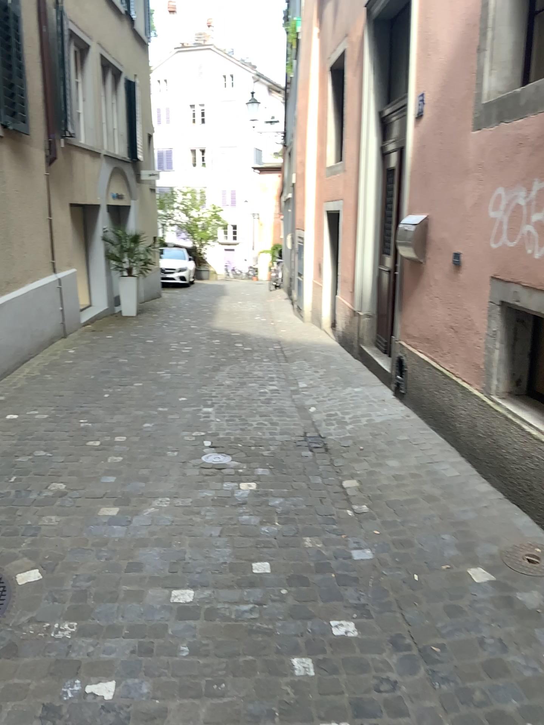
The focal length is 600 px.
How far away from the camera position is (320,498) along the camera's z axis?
129 inches

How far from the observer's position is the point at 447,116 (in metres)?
4.02

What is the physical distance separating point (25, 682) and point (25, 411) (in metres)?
2.96

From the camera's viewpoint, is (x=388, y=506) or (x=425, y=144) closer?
(x=388, y=506)

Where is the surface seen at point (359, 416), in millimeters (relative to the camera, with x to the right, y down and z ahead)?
(679, 472, 4617)

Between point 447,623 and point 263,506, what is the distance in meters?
1.17

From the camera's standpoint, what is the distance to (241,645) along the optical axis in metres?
2.11

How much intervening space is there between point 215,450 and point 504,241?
214cm

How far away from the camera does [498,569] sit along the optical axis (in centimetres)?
254

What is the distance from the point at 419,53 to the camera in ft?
15.1

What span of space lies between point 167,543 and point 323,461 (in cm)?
131

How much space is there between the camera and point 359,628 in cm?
222

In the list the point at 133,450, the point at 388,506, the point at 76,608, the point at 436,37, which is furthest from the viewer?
the point at 436,37

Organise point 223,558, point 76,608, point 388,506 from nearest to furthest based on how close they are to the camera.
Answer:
1. point 76,608
2. point 223,558
3. point 388,506

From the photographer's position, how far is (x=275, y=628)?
221cm

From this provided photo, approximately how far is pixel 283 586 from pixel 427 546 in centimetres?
72

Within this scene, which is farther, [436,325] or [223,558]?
[436,325]

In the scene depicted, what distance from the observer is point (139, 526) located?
290 cm

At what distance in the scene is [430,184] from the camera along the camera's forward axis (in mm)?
4383

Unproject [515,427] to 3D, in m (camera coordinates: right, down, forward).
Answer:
(1.26, 0.38, 3.12)

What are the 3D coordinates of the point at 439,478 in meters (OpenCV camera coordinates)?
(0.96, 0.71, 3.45)

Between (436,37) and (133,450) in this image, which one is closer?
(133,450)

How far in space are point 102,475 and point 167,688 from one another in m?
1.74
